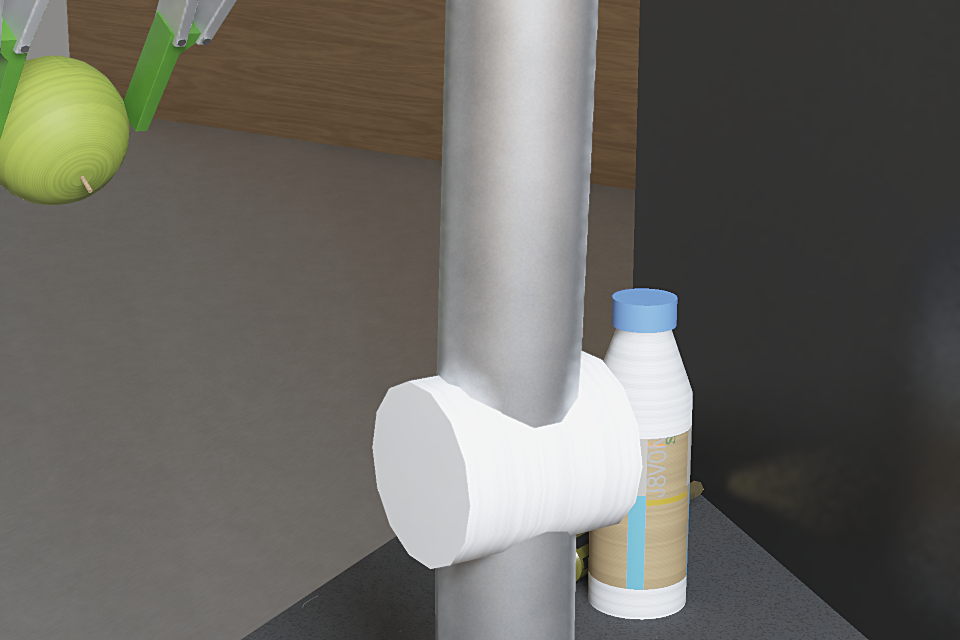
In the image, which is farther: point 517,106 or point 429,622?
point 429,622

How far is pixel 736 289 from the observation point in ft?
3.405

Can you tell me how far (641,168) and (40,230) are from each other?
4031mm

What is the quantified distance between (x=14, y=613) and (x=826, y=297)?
2.086 metres

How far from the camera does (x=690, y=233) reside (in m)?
1.090

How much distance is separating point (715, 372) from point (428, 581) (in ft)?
0.654

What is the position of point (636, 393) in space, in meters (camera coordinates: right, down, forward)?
(0.072, 0.034, 0.920)

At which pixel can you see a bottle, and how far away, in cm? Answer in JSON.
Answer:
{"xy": [658, 520], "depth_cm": 93.5}

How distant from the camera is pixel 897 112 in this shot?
0.862 m

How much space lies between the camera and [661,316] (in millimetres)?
917

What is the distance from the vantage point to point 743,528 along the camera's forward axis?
3.457 ft

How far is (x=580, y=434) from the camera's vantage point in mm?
696

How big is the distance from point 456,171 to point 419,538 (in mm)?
132

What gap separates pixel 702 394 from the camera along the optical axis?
3.582ft

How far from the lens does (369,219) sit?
5.126m

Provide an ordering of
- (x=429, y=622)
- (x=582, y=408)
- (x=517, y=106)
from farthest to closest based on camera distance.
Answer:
(x=429, y=622)
(x=582, y=408)
(x=517, y=106)

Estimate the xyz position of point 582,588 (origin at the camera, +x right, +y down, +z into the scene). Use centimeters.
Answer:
(5.0, 13.1, 98.2)

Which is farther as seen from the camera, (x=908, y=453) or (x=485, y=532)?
(x=908, y=453)
